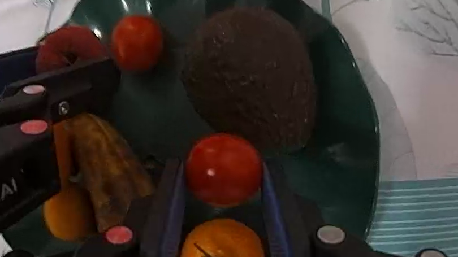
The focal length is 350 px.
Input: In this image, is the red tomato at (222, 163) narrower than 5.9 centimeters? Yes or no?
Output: yes
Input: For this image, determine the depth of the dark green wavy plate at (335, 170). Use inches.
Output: 6.0 inches
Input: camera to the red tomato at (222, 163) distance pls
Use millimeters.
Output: 113 millimeters
